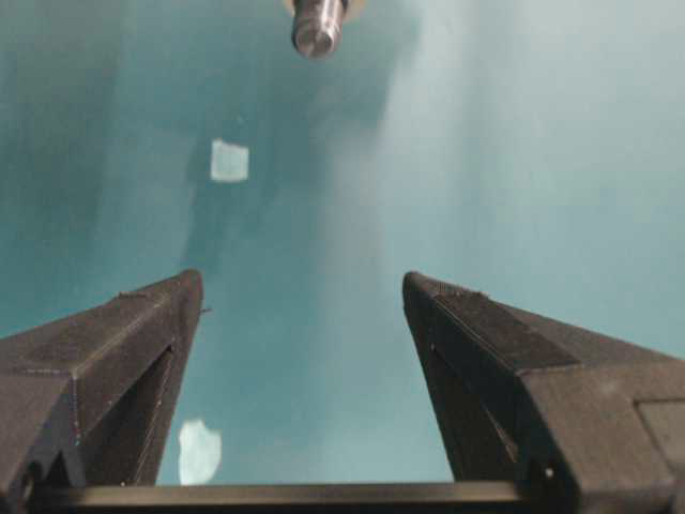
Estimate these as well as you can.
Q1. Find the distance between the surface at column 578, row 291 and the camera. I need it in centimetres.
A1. The camera is 21 centimetres from the surface at column 578, row 291.

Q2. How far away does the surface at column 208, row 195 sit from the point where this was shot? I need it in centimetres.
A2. Approximately 20 centimetres.

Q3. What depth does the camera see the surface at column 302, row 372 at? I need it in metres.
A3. Somewhere near 0.19 metres.

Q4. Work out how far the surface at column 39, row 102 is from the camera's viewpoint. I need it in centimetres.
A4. Somewhere near 20 centimetres.

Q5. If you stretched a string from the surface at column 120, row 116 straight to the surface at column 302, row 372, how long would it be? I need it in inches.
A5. Roughly 4 inches in a straight line.

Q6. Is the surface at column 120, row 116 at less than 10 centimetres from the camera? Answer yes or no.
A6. no

